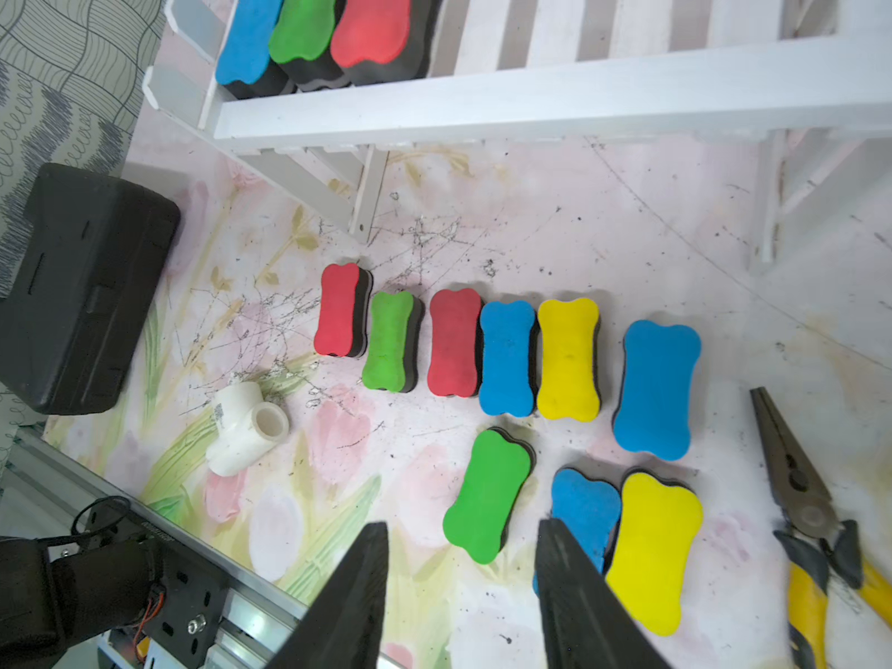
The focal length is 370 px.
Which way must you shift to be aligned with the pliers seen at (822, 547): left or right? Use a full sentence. Relative to the end effector, the pliers seen at (822, 547) falls on the right.
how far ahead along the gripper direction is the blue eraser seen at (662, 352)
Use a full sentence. Along the tool axis, the blue eraser seen at (662, 352) sits beyond the tool tip by 12.3 centimetres.
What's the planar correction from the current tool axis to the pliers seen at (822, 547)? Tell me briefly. You'd move 17.7 centimetres to the right and 8.4 centimetres down.
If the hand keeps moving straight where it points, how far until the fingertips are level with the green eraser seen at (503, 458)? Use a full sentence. The remaining forward travel before the fingers are even with the green eraser seen at (503, 458) is 11.4 centimetres.
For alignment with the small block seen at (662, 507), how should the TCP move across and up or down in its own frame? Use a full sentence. Move the gripper 10.9 centimetres to the right and 8.3 centimetres down.
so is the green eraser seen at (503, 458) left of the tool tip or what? no
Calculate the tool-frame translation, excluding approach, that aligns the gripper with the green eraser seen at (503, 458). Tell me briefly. Move 2.6 centimetres to the right and 8.6 centimetres down.
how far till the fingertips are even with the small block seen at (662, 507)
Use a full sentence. To be level with the small block seen at (662, 507), the gripper must still advance 7.8 centimetres.
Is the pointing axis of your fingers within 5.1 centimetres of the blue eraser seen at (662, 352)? no
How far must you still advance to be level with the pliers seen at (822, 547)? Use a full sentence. The forward distance from the fingertips along the gripper's axis to the pliers seen at (822, 547) is 5.8 centimetres.
